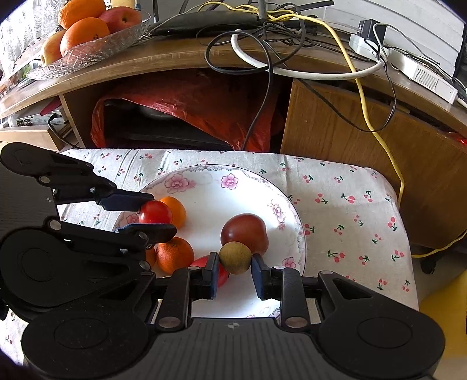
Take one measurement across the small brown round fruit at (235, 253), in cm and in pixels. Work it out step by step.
Real size ≈ 2.2 cm
Edges: (232, 274), (237, 242)
Apparent size = sqrt((237 - 232)^2 + (274 - 242)^2) = 32 px
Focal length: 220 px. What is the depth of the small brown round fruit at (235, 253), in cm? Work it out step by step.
Depth = focal length * real size / apparent size = 220 * 2.2 / 32 = 15.1 cm
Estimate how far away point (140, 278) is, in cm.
8.0
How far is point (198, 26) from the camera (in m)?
0.241
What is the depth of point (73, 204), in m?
0.234
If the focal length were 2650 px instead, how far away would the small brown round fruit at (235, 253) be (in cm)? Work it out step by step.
Depth = focal length * real size / apparent size = 2650 * 2.2 / 32 = 182.2 cm
